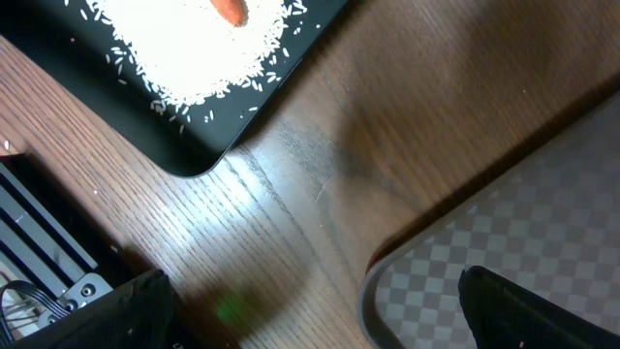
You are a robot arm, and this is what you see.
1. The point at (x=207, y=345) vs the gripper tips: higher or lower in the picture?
Lower
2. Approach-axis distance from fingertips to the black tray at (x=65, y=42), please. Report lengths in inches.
6.5 inches
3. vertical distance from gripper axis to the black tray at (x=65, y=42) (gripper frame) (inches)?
2.4 inches up
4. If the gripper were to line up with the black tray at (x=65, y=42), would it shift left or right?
Left
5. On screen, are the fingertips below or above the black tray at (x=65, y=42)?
Below
